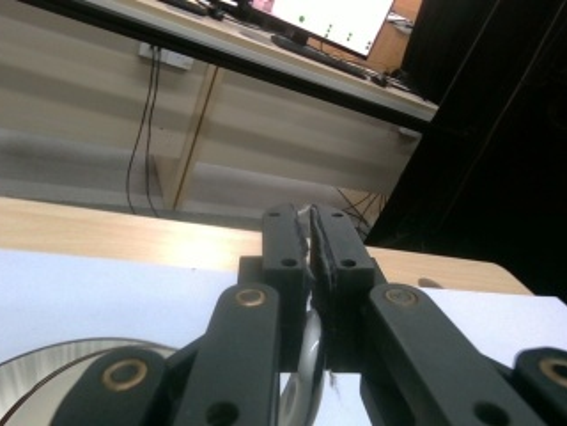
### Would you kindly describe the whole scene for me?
A dark gripper with its jaws close together reaches over a light wooden table with a white covering, and a round dish with a dark line near its rim sits at the lower left. Behind it is a desk with a monitor and a keyboard, and cables hang down below the desktop. A large dark area fills the right side of the view.

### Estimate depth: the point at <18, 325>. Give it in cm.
23.8cm

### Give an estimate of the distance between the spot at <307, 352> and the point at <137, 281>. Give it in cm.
26.1cm

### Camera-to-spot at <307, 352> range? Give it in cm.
8.1cm

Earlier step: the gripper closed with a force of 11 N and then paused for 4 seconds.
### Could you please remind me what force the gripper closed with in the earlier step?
11 N

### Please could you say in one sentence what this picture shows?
It shows a black gripper holding a shiny, curved object above a white-covered table, with a computer desk in the background.

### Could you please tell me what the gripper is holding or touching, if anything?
A shiny, pale, curved object

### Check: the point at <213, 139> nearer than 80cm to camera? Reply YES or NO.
NO

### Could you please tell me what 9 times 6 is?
54

